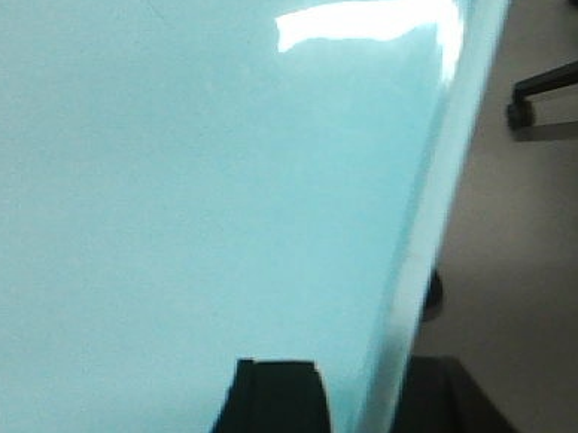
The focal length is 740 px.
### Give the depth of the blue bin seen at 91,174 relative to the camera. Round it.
20 cm.

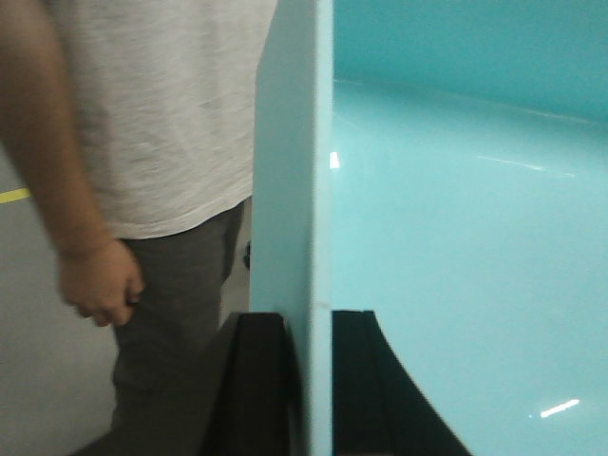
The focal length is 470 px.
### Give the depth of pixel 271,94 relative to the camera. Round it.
18 cm.

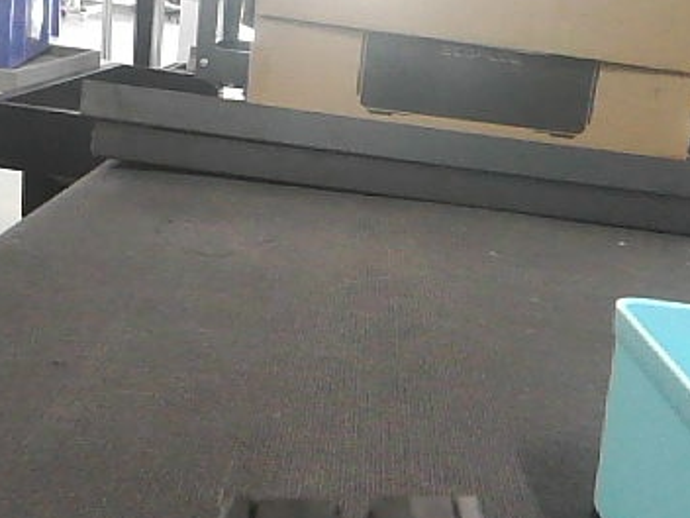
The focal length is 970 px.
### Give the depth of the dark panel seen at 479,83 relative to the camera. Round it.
97 cm.

